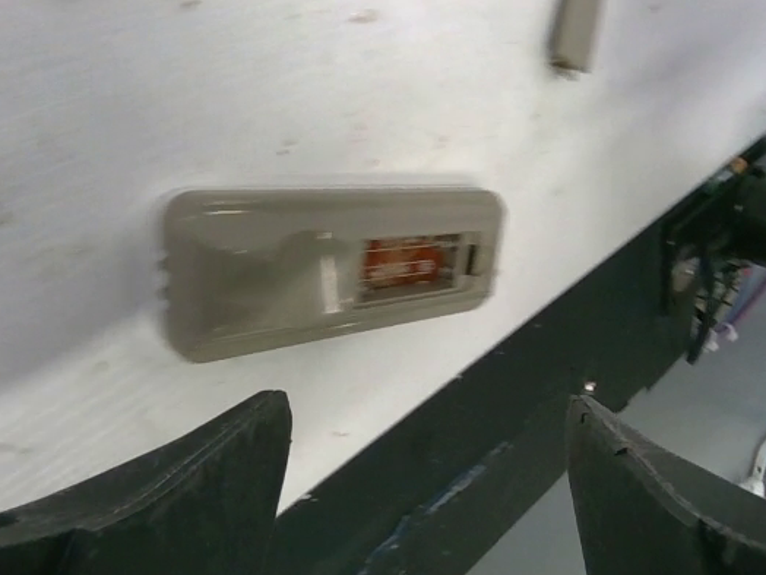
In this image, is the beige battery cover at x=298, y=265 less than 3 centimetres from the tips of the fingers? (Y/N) N.
